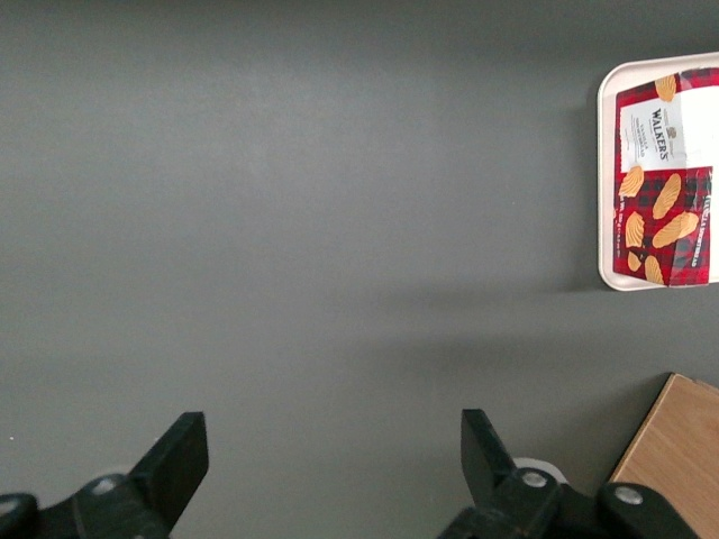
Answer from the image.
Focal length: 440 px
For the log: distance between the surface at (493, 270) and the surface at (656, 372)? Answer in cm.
It's about 25.9 centimeters.
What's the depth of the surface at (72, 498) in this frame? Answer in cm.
The camera is 10.1 centimeters from the surface at (72, 498).
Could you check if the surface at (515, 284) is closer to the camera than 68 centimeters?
yes
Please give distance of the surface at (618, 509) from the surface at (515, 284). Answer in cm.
47.5 centimeters or so.
